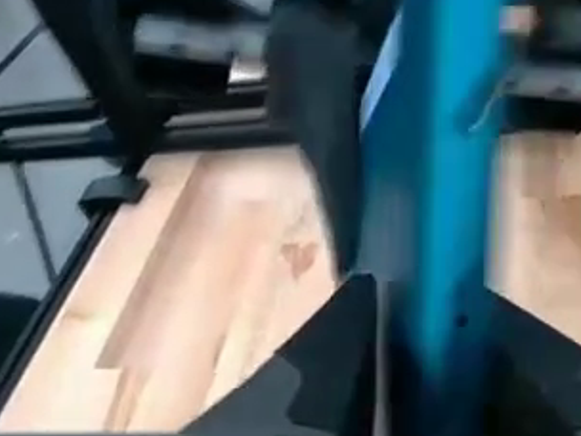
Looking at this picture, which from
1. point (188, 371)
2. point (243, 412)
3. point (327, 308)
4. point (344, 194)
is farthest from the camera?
point (188, 371)

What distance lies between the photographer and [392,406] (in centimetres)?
8.8

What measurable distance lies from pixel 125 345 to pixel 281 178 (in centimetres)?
16.0

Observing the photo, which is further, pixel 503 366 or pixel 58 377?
pixel 58 377

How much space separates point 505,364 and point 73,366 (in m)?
0.38

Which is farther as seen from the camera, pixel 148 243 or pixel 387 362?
pixel 148 243

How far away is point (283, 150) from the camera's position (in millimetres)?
495

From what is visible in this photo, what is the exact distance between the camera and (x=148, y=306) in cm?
42.5

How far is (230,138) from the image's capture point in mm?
515

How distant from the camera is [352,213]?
6.49 inches

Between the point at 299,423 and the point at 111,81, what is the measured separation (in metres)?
0.49

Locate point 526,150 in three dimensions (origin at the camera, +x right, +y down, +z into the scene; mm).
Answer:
(163, -47, 414)

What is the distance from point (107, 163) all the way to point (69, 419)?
249 millimetres

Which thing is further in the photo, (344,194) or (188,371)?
(188,371)

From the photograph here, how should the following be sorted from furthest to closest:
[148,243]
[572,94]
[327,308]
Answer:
[148,243], [572,94], [327,308]

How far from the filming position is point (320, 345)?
0.08 m

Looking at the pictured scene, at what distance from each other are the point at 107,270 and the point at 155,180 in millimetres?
90

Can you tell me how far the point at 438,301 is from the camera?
0.07m

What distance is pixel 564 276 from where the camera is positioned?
337mm

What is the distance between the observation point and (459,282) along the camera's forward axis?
0.07 meters

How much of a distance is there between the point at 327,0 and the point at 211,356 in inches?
9.67

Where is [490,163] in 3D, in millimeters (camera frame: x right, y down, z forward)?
(23, -6, 69)

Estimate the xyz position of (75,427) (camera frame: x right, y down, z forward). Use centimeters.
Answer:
(-12.3, 12.1, 37.7)
